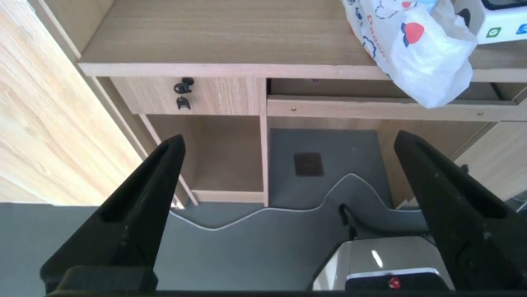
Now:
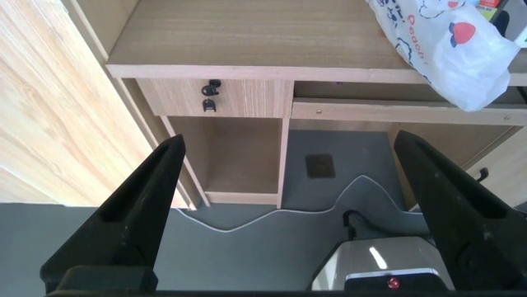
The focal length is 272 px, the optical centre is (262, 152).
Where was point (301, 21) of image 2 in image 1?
[274, 19]
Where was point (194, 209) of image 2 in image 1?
[182, 207]
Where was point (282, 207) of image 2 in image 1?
[270, 205]
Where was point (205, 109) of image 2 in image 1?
[179, 107]
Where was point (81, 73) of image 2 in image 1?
[54, 71]
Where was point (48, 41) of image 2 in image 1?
[18, 40]
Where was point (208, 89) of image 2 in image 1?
[181, 87]
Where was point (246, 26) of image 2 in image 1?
[219, 25]
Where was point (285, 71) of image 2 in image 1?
[254, 68]
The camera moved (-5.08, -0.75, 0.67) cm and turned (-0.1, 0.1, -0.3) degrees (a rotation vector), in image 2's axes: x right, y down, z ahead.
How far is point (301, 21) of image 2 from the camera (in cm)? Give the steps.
In image 1: (274, 19)
Lens distortion: small
Without the rotation = (274, 19) rotated by (0.1, -0.1, 0.3) degrees = (274, 18)
Parallax in x = 274 - 301 = -27 px
Pixels from centre = 274 - 262 = 12 px
Depth = (focal length × move right - pixels from centre × move ahead) / parallax = (272 × (-5.08) - 12 × 0.67) / (-27) = (-1381.76 - 8.04) / (-27) = -1389.8 / (-27) = 51.5 cm
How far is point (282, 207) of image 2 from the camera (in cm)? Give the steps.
In image 1: (270, 205)
Lens distortion: small
Without the rotation = (270, 205) rotated by (0.1, -0.1, 0.3) degrees = (269, 205)
Parallax in x = 269 - 282 = -13 px
Pixels from centre = 269 - 262 = 7 px
Depth = (focal length × move right - pixels from centre × move ahead) / parallax = (272 × (-5.08) - 7 × 0.67) / (-13) = (-1381.76 - 4.69) / (-13) = -1386.45 / (-13) = 106.7 cm
